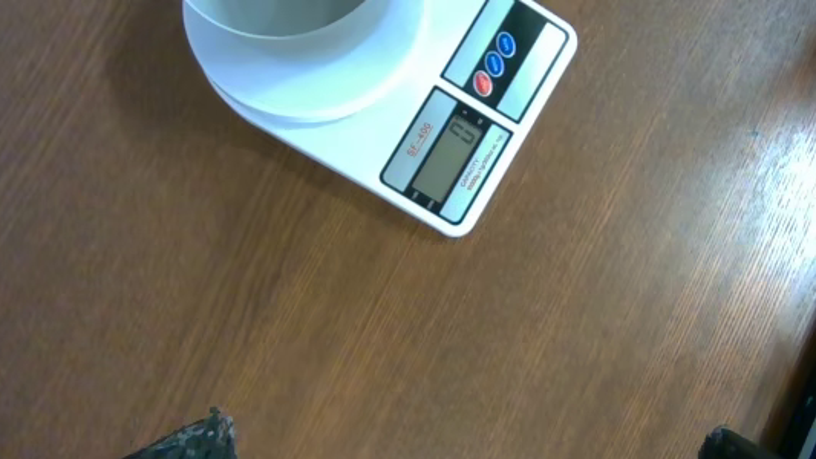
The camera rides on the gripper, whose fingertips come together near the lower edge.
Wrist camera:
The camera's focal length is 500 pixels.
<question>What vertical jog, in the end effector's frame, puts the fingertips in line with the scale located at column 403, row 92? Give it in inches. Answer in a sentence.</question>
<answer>It's 1.6 inches up.</answer>
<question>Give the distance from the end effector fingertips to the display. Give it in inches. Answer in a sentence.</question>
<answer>It measures 9.3 inches.</answer>
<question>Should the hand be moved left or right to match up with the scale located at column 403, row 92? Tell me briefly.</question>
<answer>Easy: left.</answer>
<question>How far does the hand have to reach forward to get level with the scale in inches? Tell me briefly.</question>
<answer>Approximately 9.6 inches.</answer>
